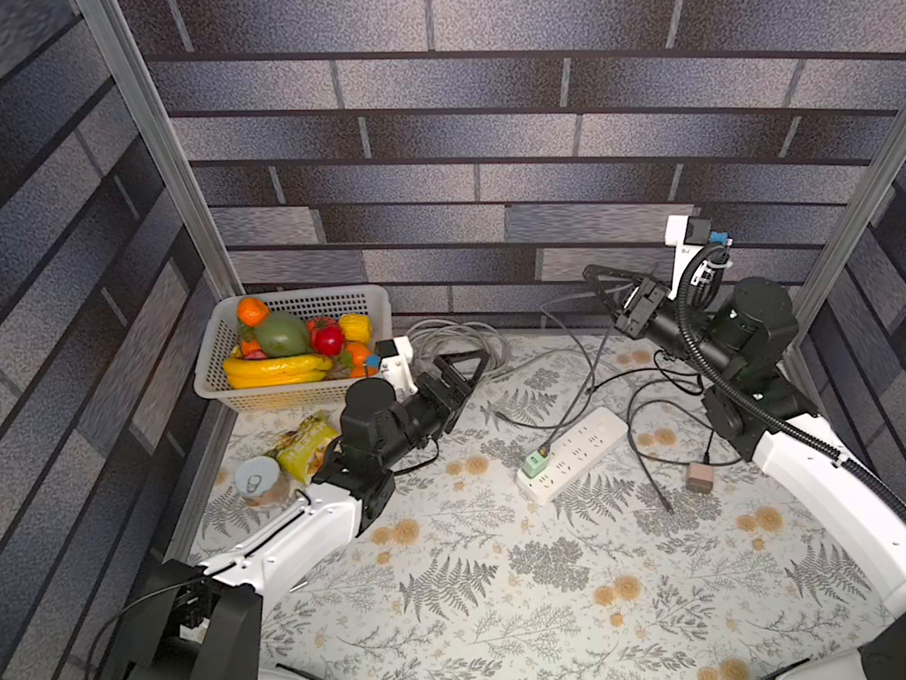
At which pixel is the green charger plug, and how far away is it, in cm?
(533, 464), 94.1 cm
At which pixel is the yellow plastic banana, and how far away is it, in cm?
(243, 371), 108.1 cm
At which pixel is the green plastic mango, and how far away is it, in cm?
(281, 333), 109.7 cm
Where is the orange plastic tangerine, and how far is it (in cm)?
(252, 311), 110.9 cm
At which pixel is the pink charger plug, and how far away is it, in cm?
(700, 476), 98.1 cm
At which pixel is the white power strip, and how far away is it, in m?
(604, 427), 1.060 m
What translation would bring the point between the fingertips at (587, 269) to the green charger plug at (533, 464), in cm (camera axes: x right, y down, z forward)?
-4.5, 26.9, 26.9
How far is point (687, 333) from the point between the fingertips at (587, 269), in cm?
14.2
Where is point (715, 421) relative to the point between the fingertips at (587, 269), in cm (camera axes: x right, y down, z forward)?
11.9, 17.4, -8.6
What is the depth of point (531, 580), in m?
0.894
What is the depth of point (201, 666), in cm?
42.8
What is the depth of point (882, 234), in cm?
99.1
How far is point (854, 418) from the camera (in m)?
1.075
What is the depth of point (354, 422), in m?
0.622
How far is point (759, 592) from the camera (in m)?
0.883
